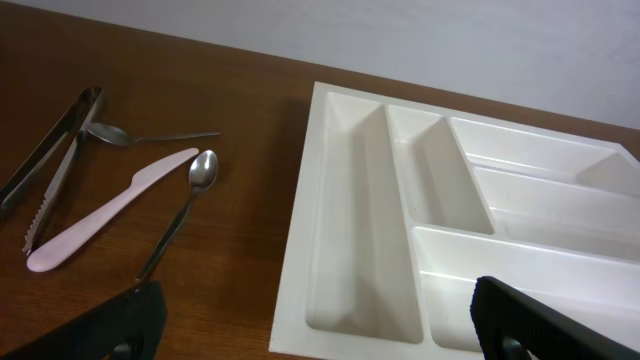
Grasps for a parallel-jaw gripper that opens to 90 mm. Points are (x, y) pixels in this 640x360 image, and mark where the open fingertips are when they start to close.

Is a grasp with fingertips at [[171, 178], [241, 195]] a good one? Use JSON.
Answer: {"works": false, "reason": "slips"}

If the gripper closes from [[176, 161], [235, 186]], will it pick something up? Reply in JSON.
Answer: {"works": true}

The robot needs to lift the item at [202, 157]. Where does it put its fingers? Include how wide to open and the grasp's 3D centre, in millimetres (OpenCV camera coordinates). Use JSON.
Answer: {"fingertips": [[184, 168], [225, 182]], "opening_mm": 44, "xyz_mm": [-114, -6, 317]}

